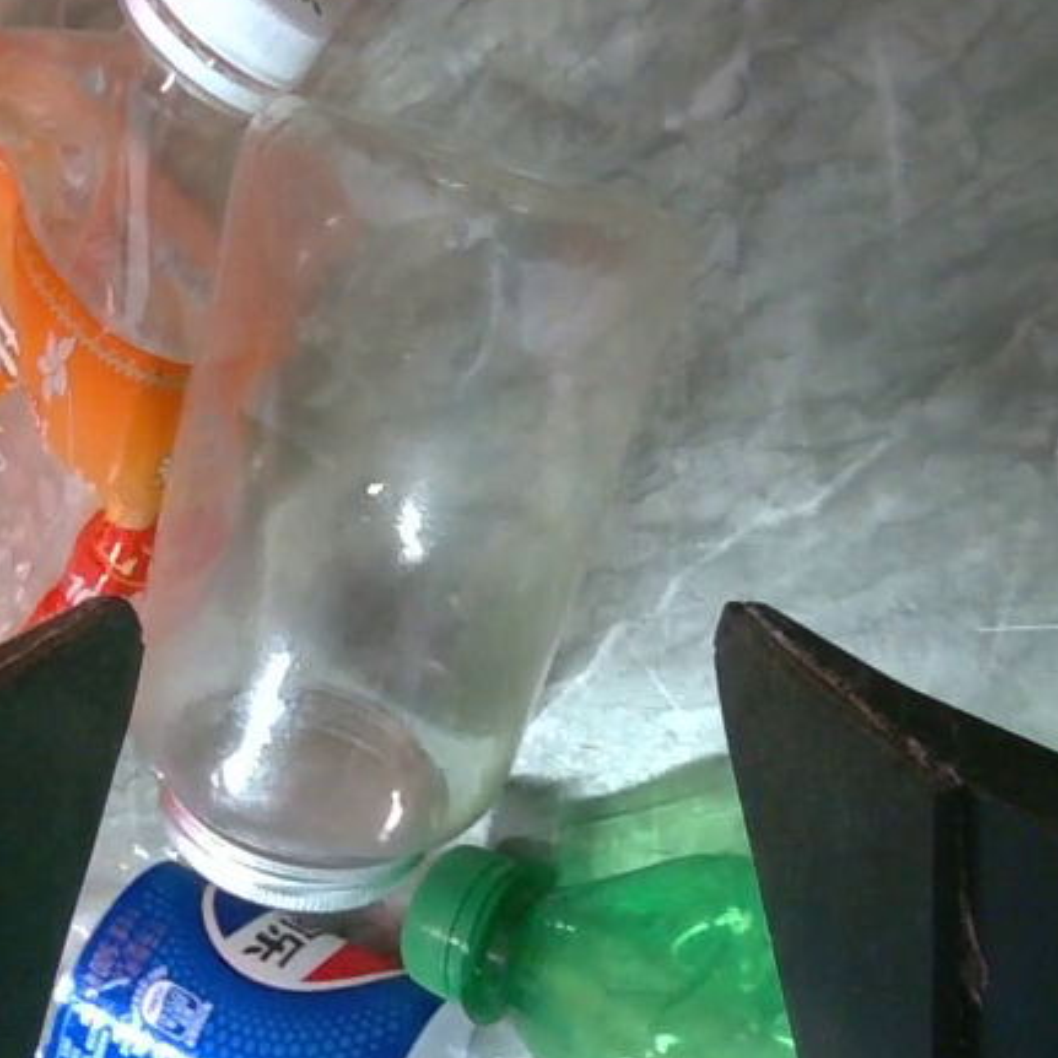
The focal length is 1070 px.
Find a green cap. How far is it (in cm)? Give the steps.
Pixel: (474, 892)
Endpoints: (443, 995), (496, 853)
Size in pixels = sqrt((496 - 443)^2 + (995 - 853)^2) = 152 px
Actual size ≈ 2.8 cm
Depth = focal length * actual size / size in pixels = 1070 * 2.8 / 152 = 19.7 cm
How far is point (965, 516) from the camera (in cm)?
17.9
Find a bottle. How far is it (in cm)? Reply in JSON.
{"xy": [619, 961], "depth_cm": 18.2}
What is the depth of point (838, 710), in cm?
10.0
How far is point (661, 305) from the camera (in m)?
0.19
